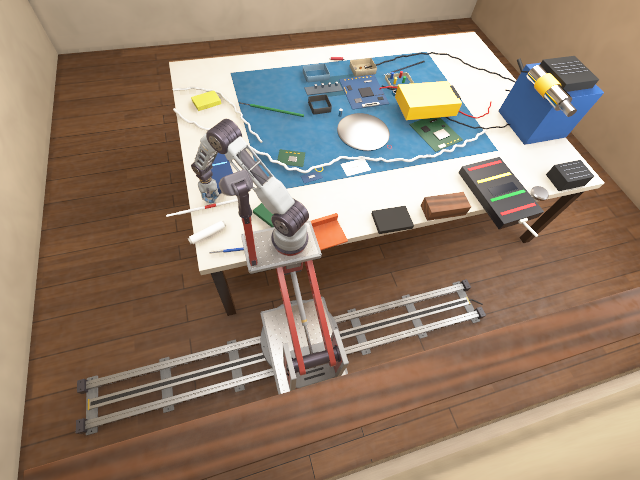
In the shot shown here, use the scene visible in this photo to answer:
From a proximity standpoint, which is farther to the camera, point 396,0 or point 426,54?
point 396,0

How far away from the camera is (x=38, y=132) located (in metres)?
2.974

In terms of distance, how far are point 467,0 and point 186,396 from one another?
17.139 ft

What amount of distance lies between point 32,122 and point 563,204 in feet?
13.184

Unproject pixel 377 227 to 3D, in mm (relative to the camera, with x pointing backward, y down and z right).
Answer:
(-1997, -68, 311)

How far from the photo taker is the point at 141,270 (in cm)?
259.6

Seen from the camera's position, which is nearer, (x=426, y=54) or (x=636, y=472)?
(x=636, y=472)

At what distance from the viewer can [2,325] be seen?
2071mm

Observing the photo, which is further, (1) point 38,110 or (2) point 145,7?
(2) point 145,7

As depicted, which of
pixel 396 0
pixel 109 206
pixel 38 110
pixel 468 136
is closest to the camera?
pixel 468 136

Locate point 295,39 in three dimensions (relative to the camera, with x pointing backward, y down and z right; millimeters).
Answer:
(-4197, -2281, -279)

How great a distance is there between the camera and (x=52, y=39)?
3.614 meters

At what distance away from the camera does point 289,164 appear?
219.4 cm

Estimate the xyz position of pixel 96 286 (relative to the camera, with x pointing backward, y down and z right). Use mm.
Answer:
(-2511, 316, -1521)

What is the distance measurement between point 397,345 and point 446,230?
1064 mm

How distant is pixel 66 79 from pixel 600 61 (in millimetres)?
4970

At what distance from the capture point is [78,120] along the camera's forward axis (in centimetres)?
329.1

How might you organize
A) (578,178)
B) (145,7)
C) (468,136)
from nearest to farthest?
(578,178) < (468,136) < (145,7)

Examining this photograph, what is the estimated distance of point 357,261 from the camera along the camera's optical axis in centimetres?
276.8

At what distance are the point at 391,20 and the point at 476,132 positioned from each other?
9.146ft

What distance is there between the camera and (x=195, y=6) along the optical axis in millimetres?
3730

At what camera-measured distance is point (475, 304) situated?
2660mm

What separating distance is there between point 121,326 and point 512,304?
106.35 inches
